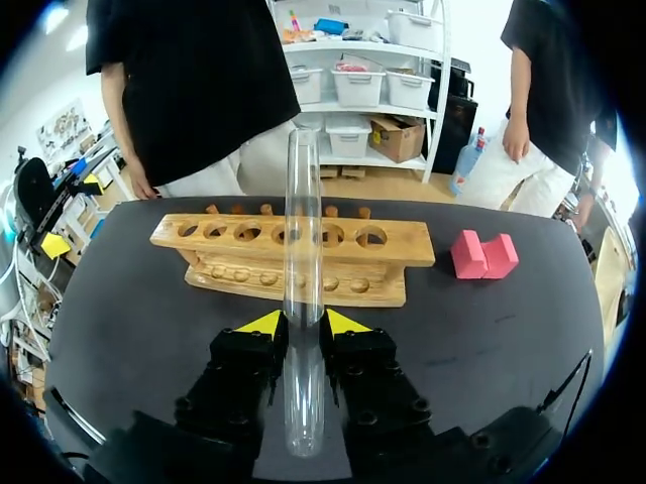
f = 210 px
sensor-to-red block at (482, 254) distance - 6.9 inches.
the surface at (139, 152) distance to camera - 12.1 inches.
the test tube at (302, 252)/the surface at (229, 182) closer to camera - The test tube at (302, 252).
the surface at (380, 141) z-depth - 54.4 inches.
the surface at (319, 56) behind the surface at (404, 284) (depth) - 40.1 inches.
depth reading for the surface at (347, 174) - 60.5 inches.
the test tube at (302, 252) / the red block at (482, 254) distance - 8.1 inches.
the surface at (295, 288) distance from viewpoint - 3.8 inches.
